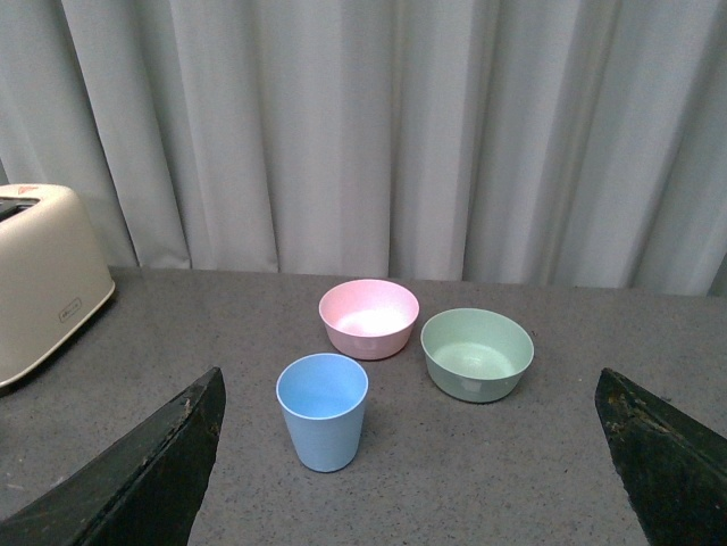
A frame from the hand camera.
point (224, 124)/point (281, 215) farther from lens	Point (281, 215).
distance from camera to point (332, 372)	0.418 m.
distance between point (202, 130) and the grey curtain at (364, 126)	0.205 m.
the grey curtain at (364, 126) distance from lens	0.569 m.
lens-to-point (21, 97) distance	0.565 m.
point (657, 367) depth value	0.515 m.
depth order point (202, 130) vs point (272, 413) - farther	Point (202, 130).
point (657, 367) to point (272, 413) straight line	0.435 m.
